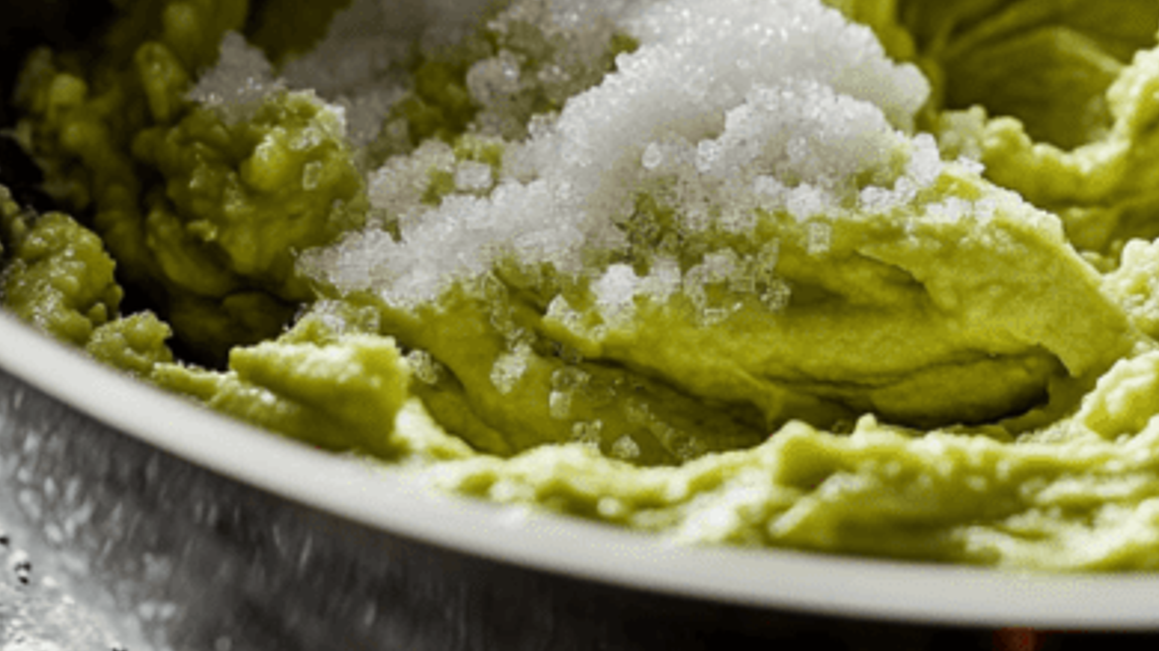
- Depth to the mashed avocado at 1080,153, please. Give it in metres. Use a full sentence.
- The mashed avocado at 1080,153 has a depth from the camera of 0.316 metres.
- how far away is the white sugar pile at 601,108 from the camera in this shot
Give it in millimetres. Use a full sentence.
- The estimated depth of the white sugar pile at 601,108 from the camera is 304 millimetres.
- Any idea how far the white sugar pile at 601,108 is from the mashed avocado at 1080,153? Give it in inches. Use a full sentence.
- The actual distance between the white sugar pile at 601,108 and the mashed avocado at 1080,153 is close to 1.7 inches.
